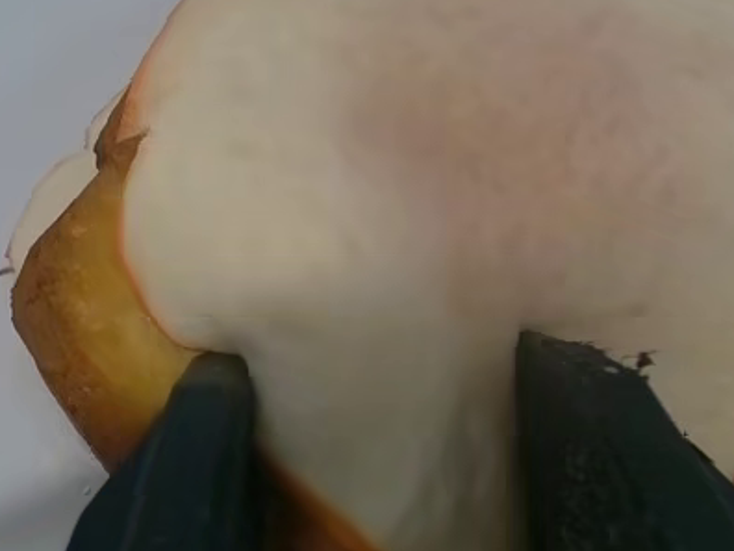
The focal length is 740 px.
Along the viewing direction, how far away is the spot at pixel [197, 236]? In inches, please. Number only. 3.5
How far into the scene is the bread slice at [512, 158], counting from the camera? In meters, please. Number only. 0.105
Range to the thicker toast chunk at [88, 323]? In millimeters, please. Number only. 86
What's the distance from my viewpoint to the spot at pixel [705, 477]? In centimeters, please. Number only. 6.7
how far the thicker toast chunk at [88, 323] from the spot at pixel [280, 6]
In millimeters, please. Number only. 54
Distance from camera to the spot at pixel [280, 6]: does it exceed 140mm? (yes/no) no
